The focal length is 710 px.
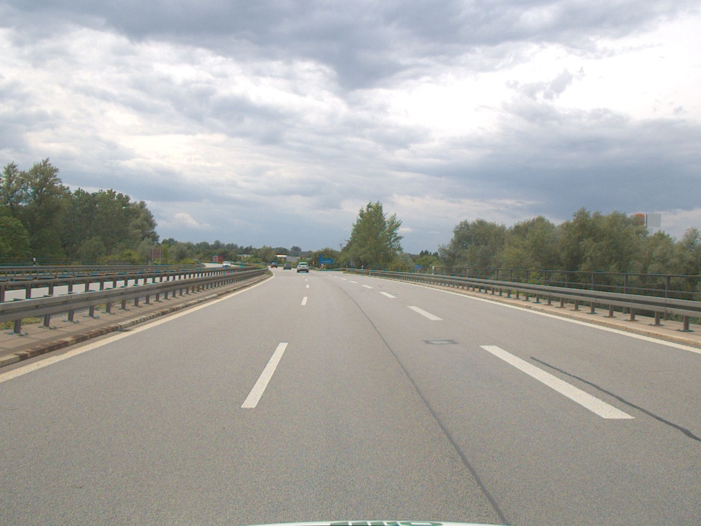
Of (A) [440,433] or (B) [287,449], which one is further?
(A) [440,433]

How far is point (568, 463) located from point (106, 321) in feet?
44.2

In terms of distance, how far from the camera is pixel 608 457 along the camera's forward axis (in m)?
5.63

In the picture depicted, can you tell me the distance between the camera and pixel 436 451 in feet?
18.8

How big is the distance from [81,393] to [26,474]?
3312 millimetres

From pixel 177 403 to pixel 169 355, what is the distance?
13.3 ft

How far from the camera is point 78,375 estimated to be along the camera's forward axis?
9690mm

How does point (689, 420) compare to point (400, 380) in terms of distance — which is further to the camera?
point (400, 380)

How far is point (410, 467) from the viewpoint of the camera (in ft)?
17.4

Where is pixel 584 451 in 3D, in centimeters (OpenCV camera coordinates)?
(194, 149, 589)

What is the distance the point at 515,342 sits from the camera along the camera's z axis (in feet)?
44.2

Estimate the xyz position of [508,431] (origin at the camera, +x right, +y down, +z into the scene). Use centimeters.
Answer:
(145, 147, 649)

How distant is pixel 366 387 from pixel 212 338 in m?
6.45

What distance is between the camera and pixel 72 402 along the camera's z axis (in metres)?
7.82

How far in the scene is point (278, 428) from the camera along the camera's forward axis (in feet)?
21.8

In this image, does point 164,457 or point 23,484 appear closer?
point 23,484

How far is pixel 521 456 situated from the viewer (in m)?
5.65

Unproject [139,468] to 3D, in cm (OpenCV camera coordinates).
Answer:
(-157, 146, 528)

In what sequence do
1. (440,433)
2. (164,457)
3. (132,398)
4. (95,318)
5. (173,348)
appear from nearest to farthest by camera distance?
(164,457) → (440,433) → (132,398) → (173,348) → (95,318)

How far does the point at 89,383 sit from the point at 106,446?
3345 mm

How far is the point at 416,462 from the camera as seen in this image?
550 cm

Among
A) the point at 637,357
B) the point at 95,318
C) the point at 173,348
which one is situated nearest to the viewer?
the point at 637,357

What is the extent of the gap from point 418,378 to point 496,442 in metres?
3.34
